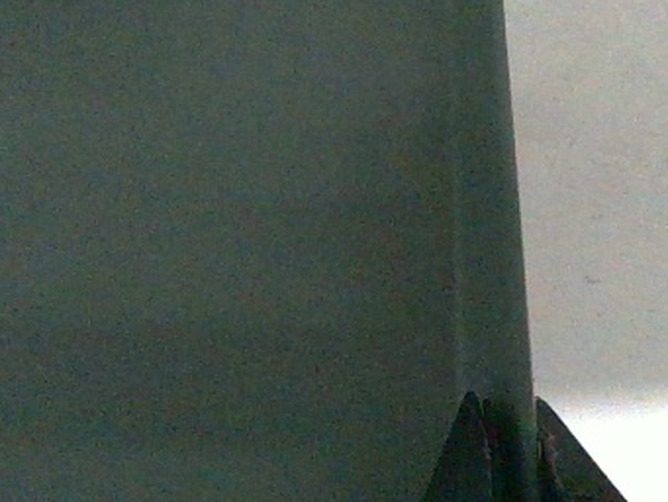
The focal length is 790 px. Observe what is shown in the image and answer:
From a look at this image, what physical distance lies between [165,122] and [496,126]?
6.5 cm

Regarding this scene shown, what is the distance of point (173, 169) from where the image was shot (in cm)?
13.9

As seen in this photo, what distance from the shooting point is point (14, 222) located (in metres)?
0.14

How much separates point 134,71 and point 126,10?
0.02 meters

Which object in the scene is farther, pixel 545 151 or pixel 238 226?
pixel 545 151

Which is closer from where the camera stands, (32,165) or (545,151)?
(32,165)

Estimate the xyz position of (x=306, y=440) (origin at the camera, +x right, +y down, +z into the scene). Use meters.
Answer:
(-0.004, 0.026, 0.110)

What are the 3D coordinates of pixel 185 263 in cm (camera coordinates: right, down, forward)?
(-2.3, 0.2, 12.9)

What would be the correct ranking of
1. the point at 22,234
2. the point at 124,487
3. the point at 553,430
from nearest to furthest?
the point at 553,430
the point at 124,487
the point at 22,234

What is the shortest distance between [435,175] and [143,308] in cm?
5.1

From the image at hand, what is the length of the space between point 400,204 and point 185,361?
0.04 m

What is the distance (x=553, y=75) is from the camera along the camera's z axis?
255mm

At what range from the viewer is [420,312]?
4.58 inches

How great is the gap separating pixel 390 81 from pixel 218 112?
0.103 ft

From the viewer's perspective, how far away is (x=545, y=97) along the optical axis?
251mm

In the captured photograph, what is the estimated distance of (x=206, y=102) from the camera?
0.478ft

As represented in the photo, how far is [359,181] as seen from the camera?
13.1 cm

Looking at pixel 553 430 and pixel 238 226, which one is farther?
pixel 238 226

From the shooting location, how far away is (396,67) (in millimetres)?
142

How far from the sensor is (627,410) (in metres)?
0.19

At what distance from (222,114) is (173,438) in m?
0.06

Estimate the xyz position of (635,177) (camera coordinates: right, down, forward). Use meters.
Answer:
(0.091, -0.022, 0.228)

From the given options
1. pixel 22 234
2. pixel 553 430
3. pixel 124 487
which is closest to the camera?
pixel 553 430
